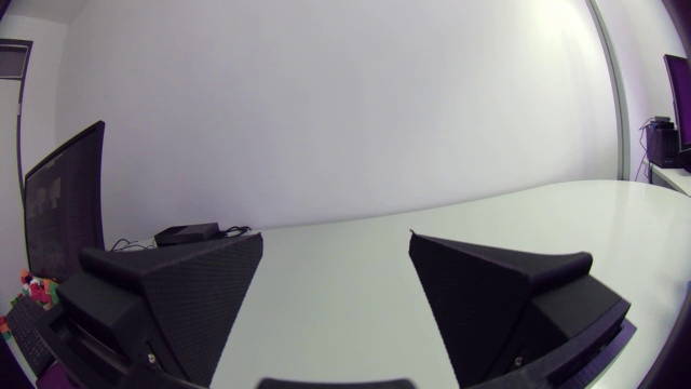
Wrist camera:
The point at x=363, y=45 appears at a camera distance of 27.6 inches.
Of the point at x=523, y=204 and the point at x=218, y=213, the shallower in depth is the point at x=523, y=204.
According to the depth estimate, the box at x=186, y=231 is 28.0 inches from the camera.
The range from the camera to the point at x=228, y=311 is 2.8 inches.
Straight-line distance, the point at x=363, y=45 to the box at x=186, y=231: 33.4 inches.
